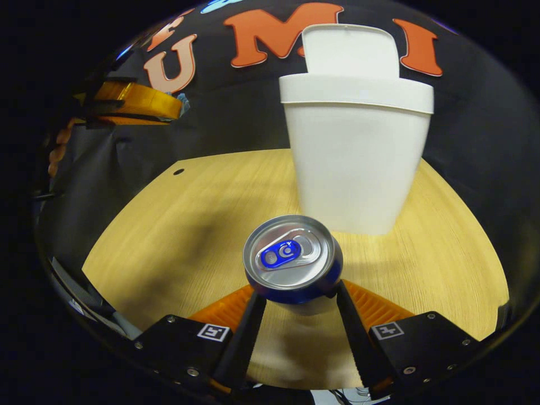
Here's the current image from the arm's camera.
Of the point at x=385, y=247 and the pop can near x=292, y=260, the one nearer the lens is the pop can near x=292, y=260.
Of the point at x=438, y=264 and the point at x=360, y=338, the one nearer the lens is the point at x=360, y=338.
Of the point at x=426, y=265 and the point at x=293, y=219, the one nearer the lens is the point at x=293, y=219.
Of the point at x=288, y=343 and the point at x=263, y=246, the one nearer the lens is the point at x=263, y=246.
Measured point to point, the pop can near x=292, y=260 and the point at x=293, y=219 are 2.8 cm apart.
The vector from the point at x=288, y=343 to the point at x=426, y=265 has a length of 22.2 cm.
